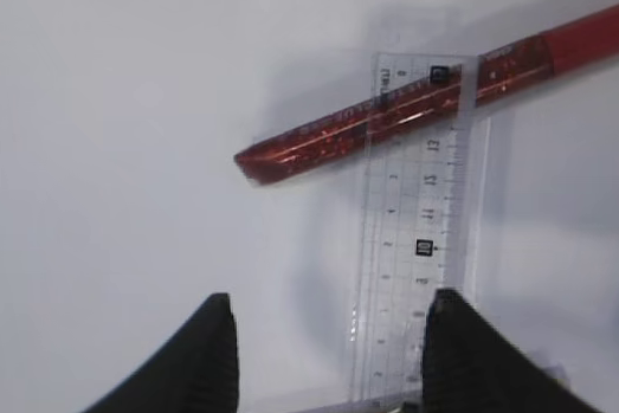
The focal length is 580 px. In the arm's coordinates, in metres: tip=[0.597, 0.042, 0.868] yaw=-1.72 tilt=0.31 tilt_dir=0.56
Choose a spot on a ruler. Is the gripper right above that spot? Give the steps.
Ruler: pixel (423, 178)
Going straight down, the gripper lands at: (363, 231)
Gap right in the picture ~ 0.018 m
Gap up in the picture ~ 0.017 m
Picture right, in the arm's axes = (cos(yaw), sin(yaw)) = (cos(-1.72), sin(-1.72)) = (-0.149, -0.989)
Picture up, in the arm's axes = (-sin(yaw), cos(yaw)) = (0.989, -0.149)
Move = gap right * picture right + gap up * picture up = 0.018 * (-0.149, -0.989) + 0.017 * (0.989, -0.149) = (0.014, -0.020) m
Goal = tip + move = (0.597, 0.042) + (0.014, -0.020) = (0.611, 0.022) m
Length of the move = sqrt(0.014**2 + (-0.020)**2) = 0.024 m
Lined up (within 0.02 m)? 0.024 >= 0.02, so no
